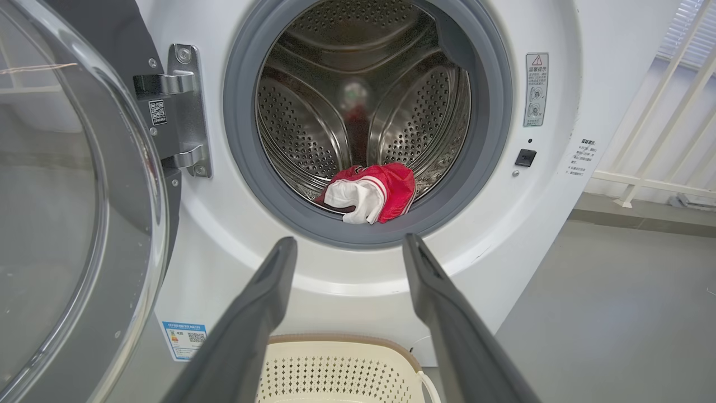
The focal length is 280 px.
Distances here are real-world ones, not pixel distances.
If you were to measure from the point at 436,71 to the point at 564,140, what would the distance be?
0.367 m

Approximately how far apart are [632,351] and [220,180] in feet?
3.329

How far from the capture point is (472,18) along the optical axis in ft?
0.887

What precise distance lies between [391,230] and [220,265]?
0.240 m

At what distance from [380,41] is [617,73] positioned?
0.404m

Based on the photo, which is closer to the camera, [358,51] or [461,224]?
[461,224]

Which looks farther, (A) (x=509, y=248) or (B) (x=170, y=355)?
(B) (x=170, y=355)

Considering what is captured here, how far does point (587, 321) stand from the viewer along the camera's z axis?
28.52 inches

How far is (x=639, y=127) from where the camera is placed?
44.80 inches

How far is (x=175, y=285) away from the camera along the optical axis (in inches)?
14.87

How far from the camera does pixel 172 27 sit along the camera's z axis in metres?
0.257

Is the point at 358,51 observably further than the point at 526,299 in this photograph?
No

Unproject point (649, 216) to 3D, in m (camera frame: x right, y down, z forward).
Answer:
(1.411, 0.116, 1.232)

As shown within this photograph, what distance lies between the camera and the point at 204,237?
0.348 metres

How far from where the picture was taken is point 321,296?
1.357 feet

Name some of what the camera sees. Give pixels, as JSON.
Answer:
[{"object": "door", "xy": [73, 184]}]

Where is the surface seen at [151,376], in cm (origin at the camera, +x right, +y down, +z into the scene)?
(-36.5, 33.1, 47.0)

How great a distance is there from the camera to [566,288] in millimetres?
833
